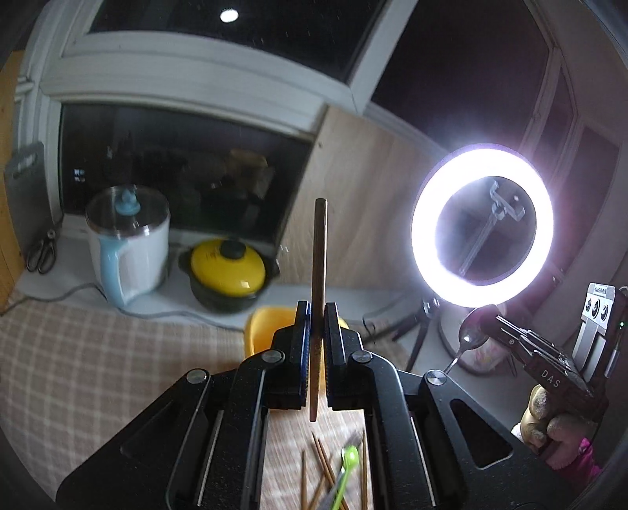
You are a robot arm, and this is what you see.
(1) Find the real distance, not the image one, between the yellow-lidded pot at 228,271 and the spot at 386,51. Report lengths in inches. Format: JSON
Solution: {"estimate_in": 21.5}
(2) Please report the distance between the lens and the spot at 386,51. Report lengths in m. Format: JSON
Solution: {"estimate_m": 0.368}
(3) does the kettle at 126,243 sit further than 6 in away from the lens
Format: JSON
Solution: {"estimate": true}
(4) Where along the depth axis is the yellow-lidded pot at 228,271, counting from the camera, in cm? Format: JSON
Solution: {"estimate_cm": 39.7}
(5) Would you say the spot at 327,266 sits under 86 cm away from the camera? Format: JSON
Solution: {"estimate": true}
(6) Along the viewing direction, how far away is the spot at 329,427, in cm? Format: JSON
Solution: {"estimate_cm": 31.6}
